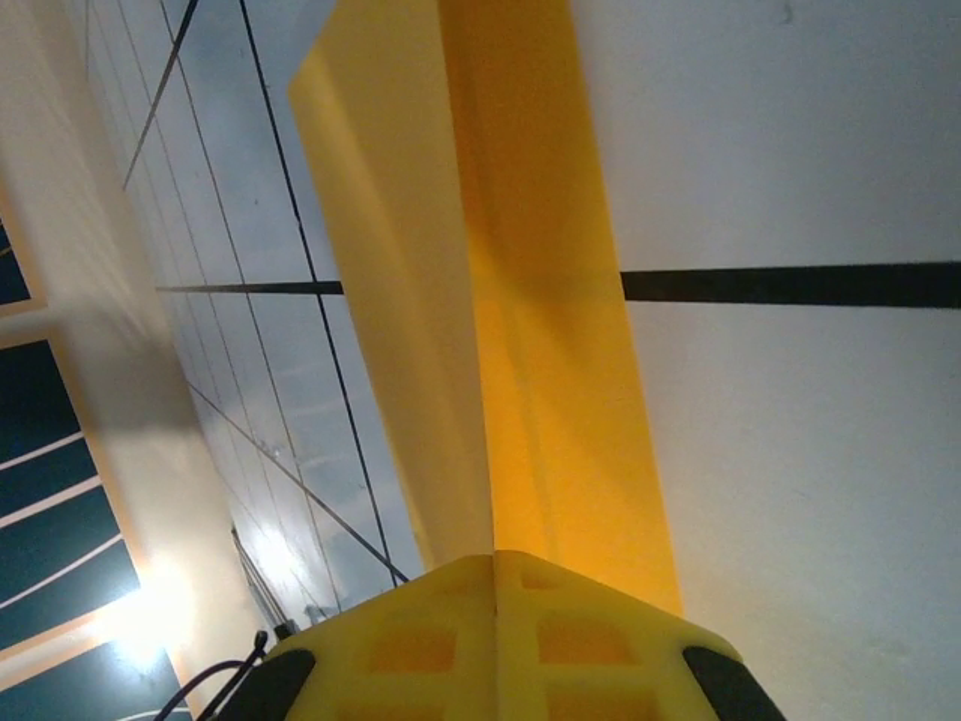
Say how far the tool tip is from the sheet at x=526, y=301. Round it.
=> My estimate: 5 centimeters.
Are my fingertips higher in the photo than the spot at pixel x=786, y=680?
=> Yes.
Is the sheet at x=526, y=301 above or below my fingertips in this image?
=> The sheet at x=526, y=301 appears above the fingertips in the image.
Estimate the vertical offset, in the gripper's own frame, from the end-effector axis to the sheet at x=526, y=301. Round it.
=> Move 4 centimeters up.
